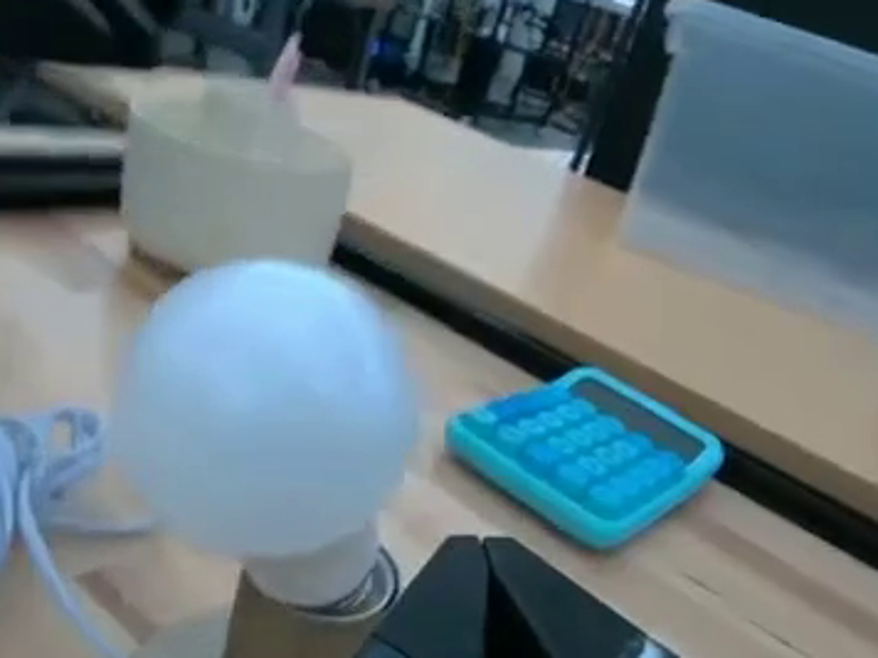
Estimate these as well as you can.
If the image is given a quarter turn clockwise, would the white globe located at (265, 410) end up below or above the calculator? above
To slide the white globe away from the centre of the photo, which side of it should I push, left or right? right
